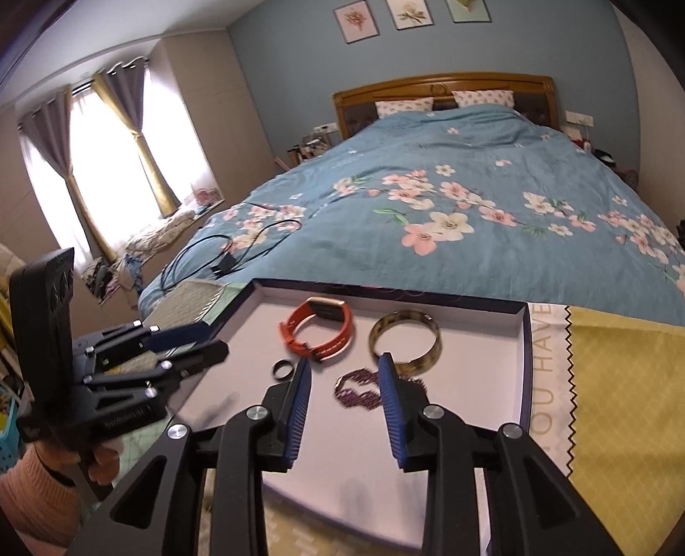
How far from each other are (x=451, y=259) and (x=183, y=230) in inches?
85.90

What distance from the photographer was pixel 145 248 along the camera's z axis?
169.2 cm

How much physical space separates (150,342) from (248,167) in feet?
8.85

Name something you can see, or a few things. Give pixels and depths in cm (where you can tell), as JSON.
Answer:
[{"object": "purple beaded bracelet", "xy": [357, 390]}, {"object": "orange watch", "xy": [318, 330], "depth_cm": 26.1}, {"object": "small black ring", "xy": [282, 369]}, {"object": "tortoiseshell bangle", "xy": [405, 345]}]

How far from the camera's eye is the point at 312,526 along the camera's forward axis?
11.6 centimetres

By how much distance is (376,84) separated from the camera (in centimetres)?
174.1

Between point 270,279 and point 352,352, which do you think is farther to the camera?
point 270,279

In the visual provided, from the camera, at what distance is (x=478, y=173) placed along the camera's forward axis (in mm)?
715

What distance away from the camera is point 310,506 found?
0.13 meters

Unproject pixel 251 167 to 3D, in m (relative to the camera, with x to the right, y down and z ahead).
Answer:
(-0.936, -1.158, 2.485)

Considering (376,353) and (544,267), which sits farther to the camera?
(544,267)

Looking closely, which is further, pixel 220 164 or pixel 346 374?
pixel 220 164

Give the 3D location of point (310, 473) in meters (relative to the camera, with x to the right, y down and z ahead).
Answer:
(-0.023, 0.136, 0.149)

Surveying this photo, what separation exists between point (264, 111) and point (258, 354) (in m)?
2.93

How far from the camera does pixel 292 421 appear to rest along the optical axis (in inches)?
2.99

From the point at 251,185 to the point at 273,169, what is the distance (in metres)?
0.38

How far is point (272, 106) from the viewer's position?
230.0cm

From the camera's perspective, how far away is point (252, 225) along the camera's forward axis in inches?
35.45
